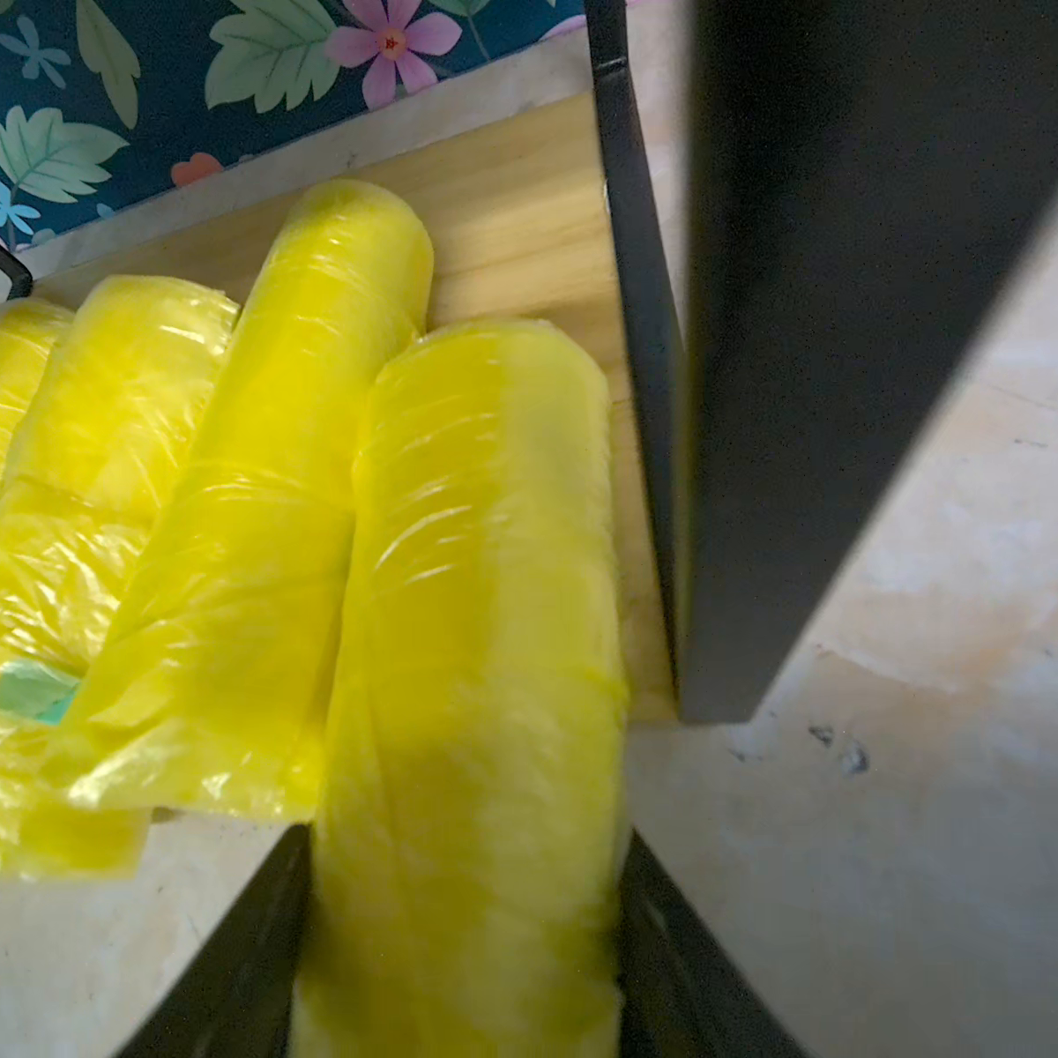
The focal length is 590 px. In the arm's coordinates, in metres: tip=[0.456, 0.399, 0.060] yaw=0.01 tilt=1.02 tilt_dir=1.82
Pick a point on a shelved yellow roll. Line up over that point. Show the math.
Shelved yellow roll: pixel (458, 942)
Going straight down, the gripper lands at: (446, 852)
Gap right in the image ≈ 0.008 m
Gap up in the image ≈ -0.009 m
Image right, in the arm's axes = (cos(yaw), sin(yaw)) = (cos(0.01), sin(0.01)) = (1.000, 0.010)
Image up, in the arm's axes = (-sin(yaw), cos(yaw)) = (-0.010, 1.000)
Move = gap right × image right + gap up × image up = 0.008 × (1.000, 0.010) + (-0.009) × (-0.010, 1.000) = (0.008, -0.009) m
Goal = tip + move = (0.456, 0.399) + (0.008, -0.009) = (0.464, 0.390) m
Distance to move = √(0.008² + (-0.009)²) = 0.012 m
Lined up before moving (within 0.02 m)? 0.012 < 0.02, so yes
